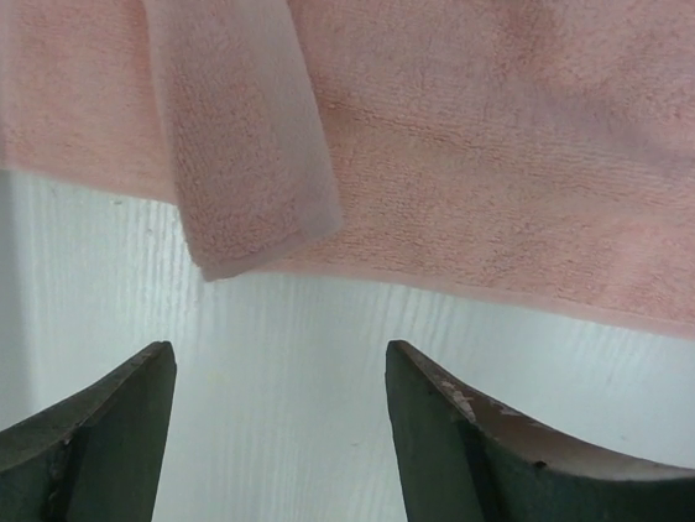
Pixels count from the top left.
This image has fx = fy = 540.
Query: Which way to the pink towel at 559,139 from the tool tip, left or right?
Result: right
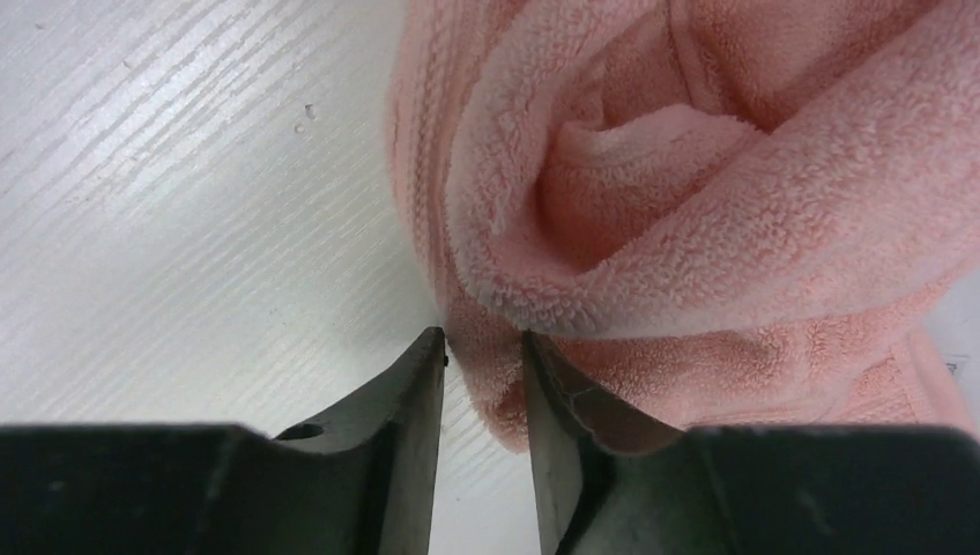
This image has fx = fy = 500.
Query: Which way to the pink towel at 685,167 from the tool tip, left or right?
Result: right
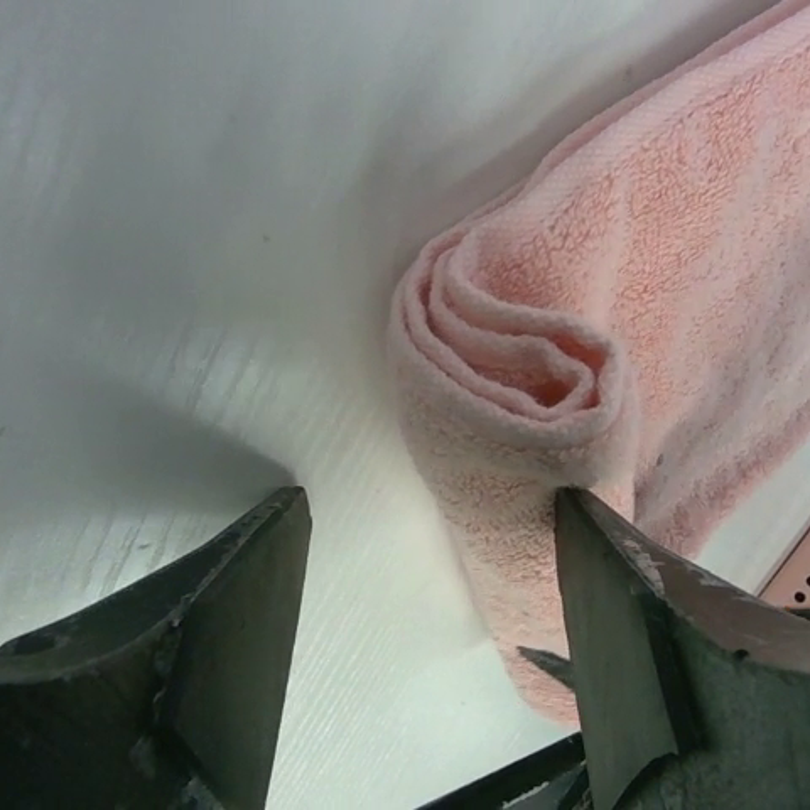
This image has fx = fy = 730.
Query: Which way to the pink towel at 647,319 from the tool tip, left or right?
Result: right
